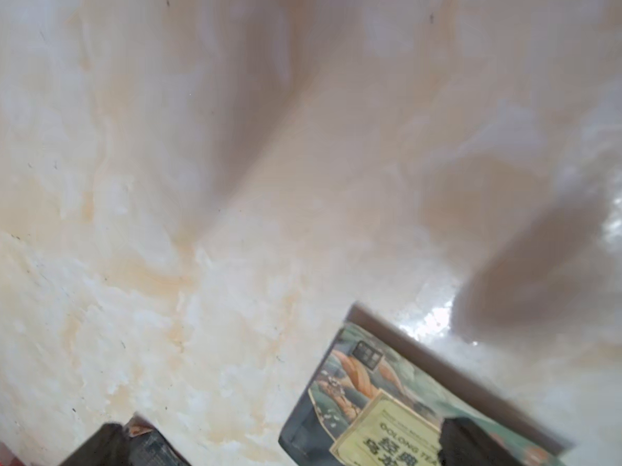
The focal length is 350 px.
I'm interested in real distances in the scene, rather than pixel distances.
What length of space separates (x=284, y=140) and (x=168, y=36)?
0.052m

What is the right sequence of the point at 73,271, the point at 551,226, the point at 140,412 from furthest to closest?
the point at 140,412 → the point at 73,271 → the point at 551,226

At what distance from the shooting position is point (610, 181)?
0.089m

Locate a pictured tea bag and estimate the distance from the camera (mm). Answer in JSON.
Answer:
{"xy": [392, 445], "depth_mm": 143}

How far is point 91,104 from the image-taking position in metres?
0.143

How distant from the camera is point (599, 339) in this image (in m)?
0.102

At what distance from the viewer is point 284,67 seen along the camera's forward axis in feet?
0.355

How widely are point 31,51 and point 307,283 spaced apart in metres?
0.150

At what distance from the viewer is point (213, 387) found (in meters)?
0.178

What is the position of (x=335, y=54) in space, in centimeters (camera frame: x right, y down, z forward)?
(0.6, -4.6, 10.2)

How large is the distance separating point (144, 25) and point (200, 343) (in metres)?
0.128

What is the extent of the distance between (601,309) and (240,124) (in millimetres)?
116

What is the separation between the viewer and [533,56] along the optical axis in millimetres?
87

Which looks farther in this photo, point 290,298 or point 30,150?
point 30,150

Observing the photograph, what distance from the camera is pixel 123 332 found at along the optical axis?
0.193 meters

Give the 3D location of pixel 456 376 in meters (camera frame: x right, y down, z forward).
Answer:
(0.049, 0.046, 0.122)

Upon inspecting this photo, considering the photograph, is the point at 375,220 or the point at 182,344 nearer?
the point at 375,220

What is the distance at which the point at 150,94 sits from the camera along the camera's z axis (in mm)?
130
